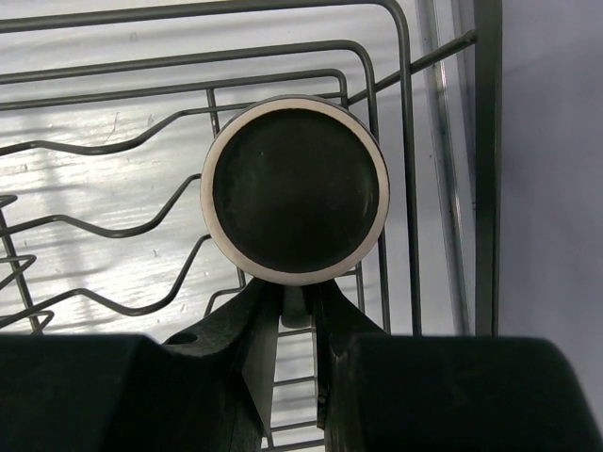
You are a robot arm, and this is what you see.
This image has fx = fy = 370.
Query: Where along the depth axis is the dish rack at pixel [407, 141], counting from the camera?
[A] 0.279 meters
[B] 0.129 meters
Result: B
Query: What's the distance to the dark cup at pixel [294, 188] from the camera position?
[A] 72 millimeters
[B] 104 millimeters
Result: B
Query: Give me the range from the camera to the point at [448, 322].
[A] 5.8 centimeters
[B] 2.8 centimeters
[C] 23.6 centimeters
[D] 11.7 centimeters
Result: C
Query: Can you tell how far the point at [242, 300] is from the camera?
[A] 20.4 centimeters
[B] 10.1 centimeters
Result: B
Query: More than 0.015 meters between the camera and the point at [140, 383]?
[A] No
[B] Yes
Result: B
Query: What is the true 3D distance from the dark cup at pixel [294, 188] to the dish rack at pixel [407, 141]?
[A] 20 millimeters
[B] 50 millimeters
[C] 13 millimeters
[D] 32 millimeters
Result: B
